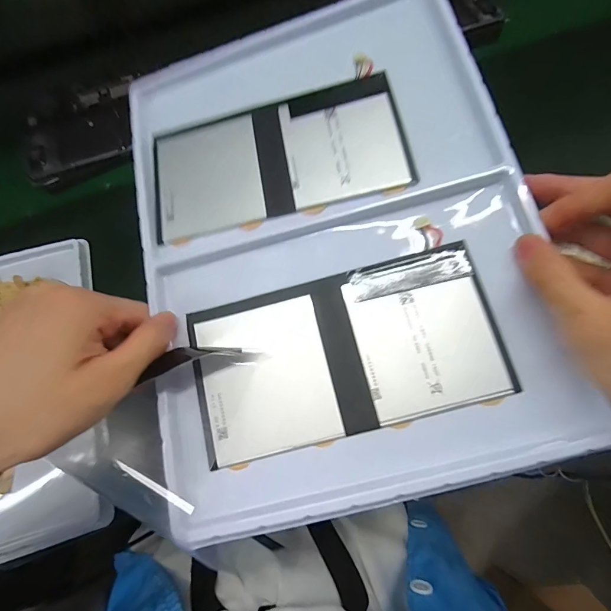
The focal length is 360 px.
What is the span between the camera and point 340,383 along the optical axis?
8.02 inches

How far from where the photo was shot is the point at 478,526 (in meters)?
1.008

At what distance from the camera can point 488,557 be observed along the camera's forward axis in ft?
3.249

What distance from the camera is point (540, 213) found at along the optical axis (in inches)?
8.16

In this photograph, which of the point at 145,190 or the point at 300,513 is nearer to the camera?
the point at 300,513

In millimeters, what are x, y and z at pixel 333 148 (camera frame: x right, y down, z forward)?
(19, -105, 241)

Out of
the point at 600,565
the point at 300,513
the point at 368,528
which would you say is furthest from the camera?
the point at 600,565

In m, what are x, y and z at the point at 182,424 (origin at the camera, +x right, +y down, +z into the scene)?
(-0.070, 0.068, 0.207)

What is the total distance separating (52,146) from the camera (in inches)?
20.06

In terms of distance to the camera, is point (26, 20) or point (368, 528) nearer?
point (368, 528)

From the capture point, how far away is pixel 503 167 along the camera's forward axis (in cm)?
21.5

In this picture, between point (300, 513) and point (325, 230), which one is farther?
point (325, 230)

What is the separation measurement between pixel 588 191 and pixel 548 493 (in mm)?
1047

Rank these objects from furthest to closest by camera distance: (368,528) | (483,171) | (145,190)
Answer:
(368,528)
(145,190)
(483,171)

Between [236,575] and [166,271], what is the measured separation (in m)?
0.316

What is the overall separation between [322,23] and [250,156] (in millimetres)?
118

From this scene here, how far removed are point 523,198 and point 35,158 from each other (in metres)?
0.595

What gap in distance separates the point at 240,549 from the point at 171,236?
32.1cm

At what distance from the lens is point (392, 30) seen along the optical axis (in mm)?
256

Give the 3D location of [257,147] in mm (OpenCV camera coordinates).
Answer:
(-34, -110, 251)

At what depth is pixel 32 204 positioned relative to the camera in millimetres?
492

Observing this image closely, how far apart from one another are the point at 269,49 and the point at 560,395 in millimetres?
302

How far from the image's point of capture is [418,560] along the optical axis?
1.209ft
